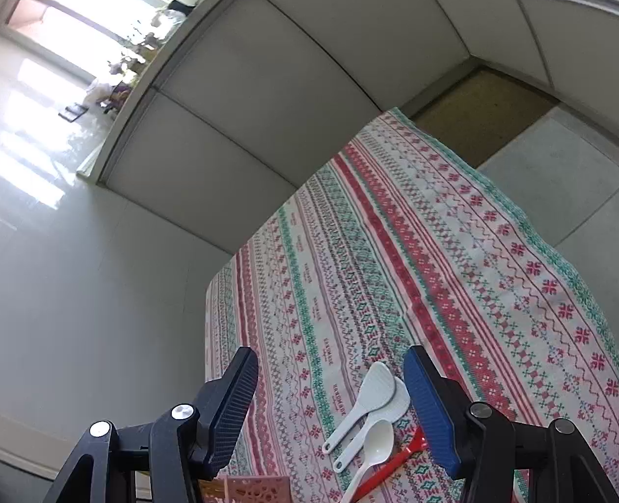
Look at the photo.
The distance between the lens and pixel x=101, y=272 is 72.3 cm.
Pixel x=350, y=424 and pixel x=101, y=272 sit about 78.8 cm from each other.
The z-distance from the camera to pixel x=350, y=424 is 30.1 cm.
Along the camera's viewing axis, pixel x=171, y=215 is 106.6 cm out.
